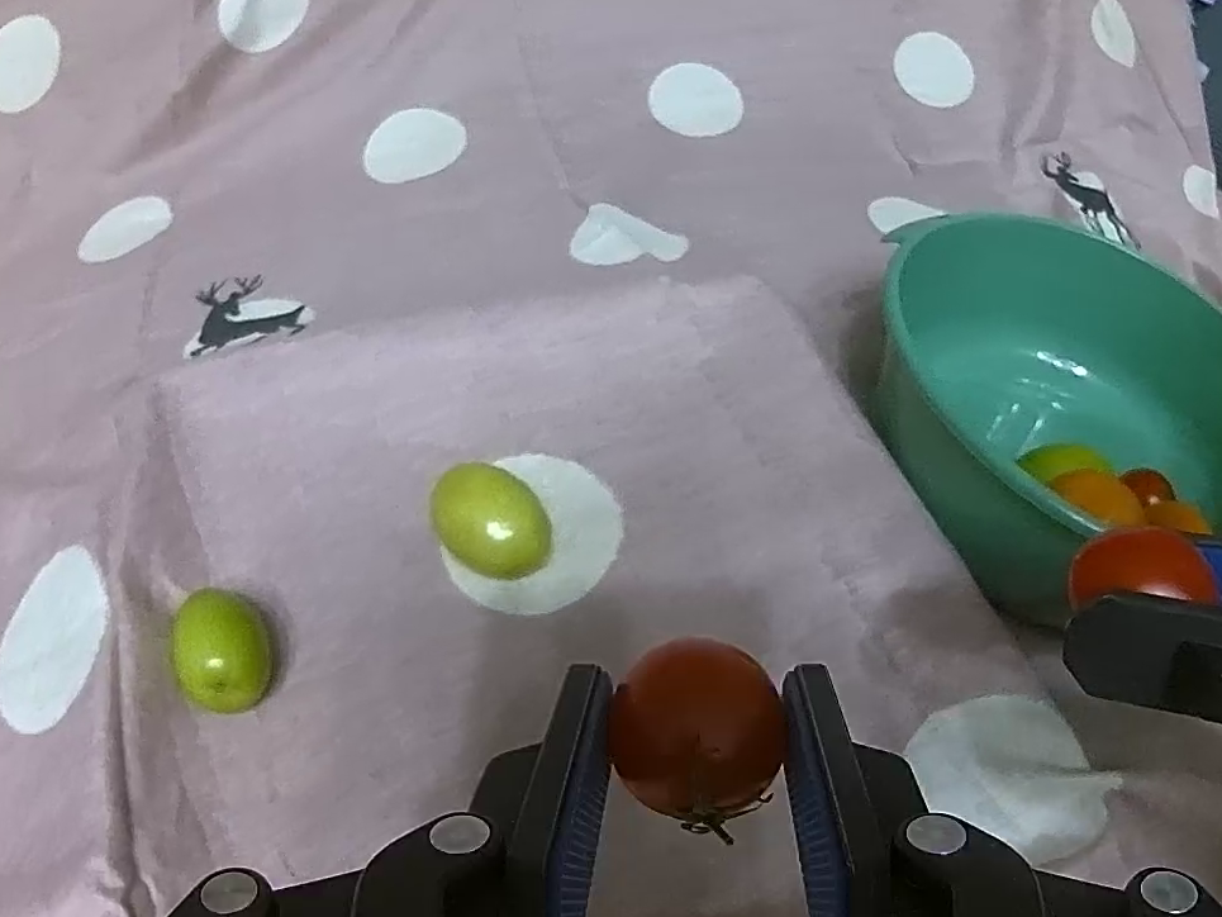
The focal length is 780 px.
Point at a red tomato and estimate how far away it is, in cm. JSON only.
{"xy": [698, 728], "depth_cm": 10.6}
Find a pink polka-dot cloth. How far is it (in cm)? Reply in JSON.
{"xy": [480, 127], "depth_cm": 45.7}
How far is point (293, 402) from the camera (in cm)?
28.2
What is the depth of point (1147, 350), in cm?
34.9
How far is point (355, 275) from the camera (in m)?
0.367
